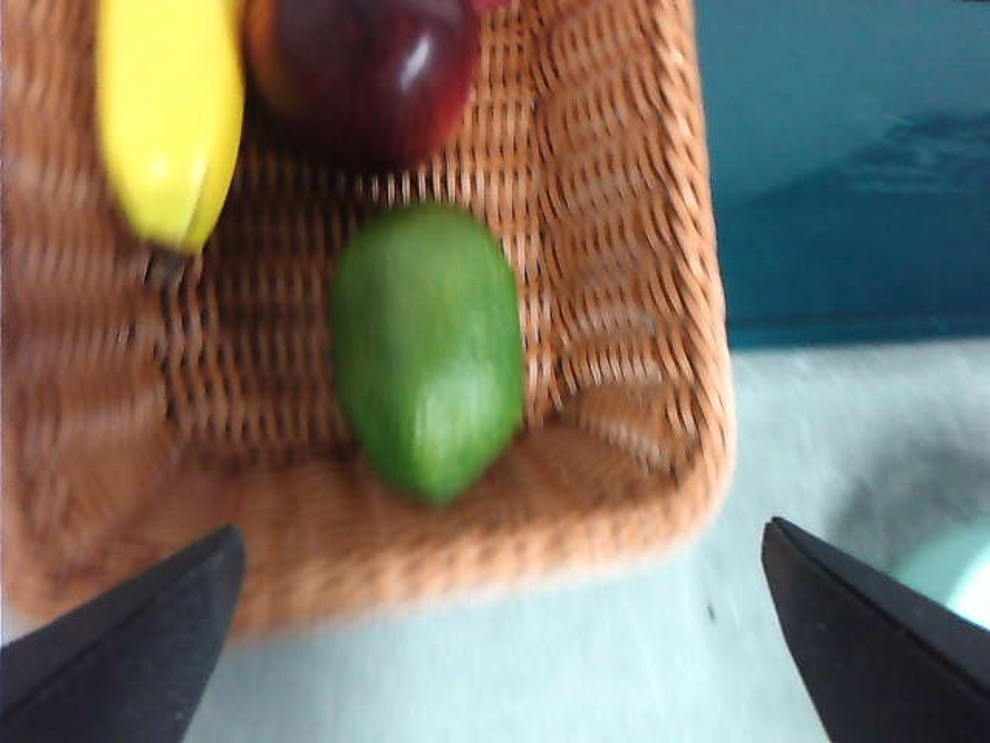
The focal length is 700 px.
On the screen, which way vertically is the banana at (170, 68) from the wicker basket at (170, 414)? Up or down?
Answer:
Up
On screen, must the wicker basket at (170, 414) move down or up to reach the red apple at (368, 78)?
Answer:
Up
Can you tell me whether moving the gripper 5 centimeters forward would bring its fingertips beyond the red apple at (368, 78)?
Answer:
No
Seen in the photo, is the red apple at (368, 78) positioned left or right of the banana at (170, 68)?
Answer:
Right
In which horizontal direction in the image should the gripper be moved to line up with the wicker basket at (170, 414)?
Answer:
Left
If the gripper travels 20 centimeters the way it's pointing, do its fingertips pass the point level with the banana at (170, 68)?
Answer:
Yes
